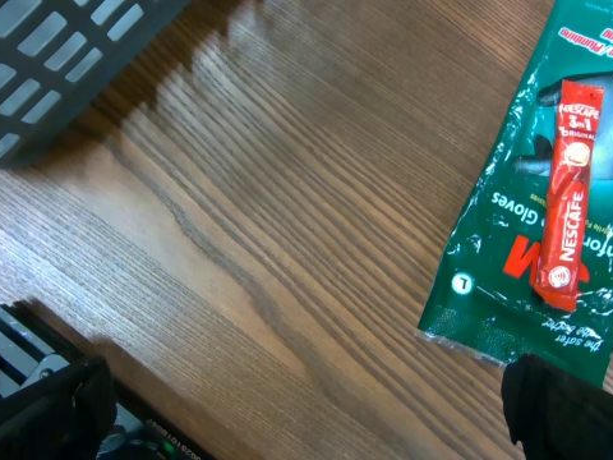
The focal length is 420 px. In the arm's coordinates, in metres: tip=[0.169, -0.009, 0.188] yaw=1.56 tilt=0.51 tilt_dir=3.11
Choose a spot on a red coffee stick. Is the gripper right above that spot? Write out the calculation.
Red coffee stick: at (582, 96)
Spot straight below the gripper: (309, 292)
Gap right in the image: about 0.188 m
Gap up in the image: about 0.140 m
Image right, in the arm's axes = (cos(yaw), sin(yaw)) = (cos(1.56), sin(1.56)) = (0.011, 1.000)
Image up, in the arm's axes = (-sin(yaw), cos(yaw)) = (-1.000, 0.011)
Move = gap right * image right + gap up * image up = 0.188 * (0.011, 1.000) + 0.140 * (-1.000, 0.011) = (-0.138, 0.190) m
New position = tip + move = (0.169, -0.009) + (-0.138, 0.190) = (0.031, 0.181) m
Distance to move = sqrt((-0.138)^2 + 0.190^2) = 0.235 m
Lined up (within 0.02 m)? 0.235 >= 0.02, so no
